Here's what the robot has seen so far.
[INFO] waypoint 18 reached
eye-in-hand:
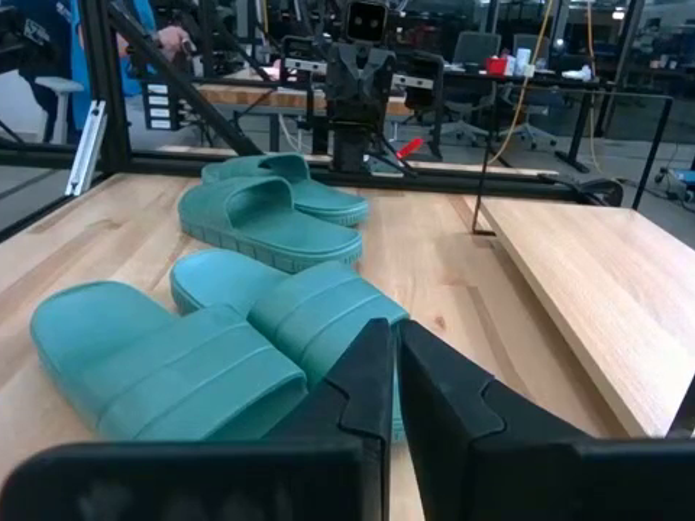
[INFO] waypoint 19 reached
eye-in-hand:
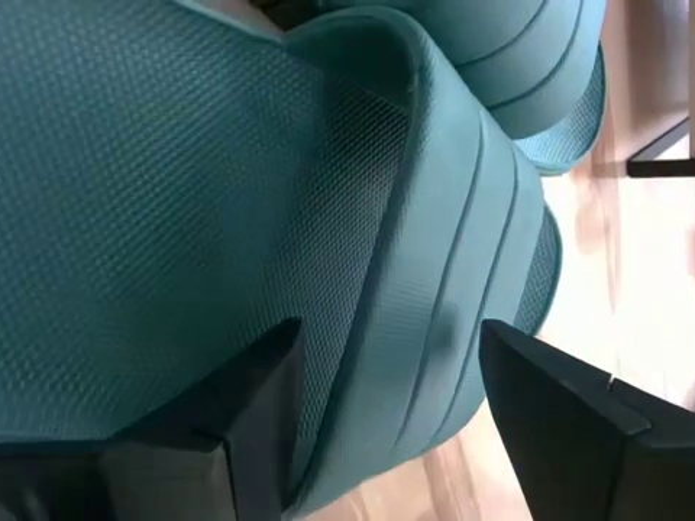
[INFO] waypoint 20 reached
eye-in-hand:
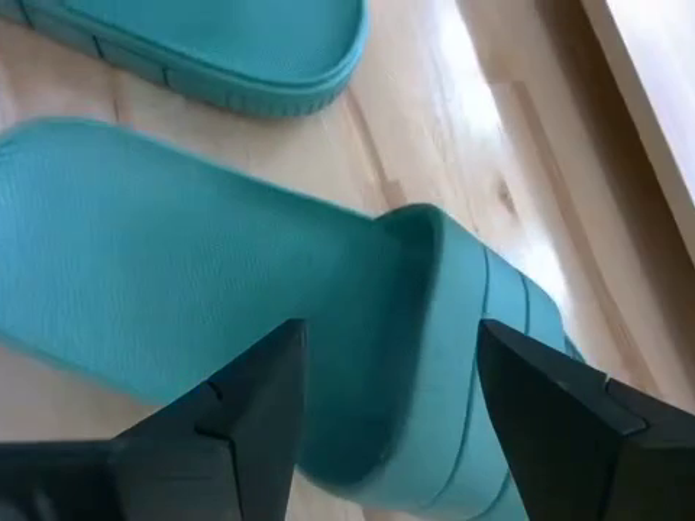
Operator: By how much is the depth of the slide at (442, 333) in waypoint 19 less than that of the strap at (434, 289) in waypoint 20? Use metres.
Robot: 0.037
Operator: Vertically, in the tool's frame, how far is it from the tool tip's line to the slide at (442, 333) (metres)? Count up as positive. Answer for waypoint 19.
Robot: +0.001
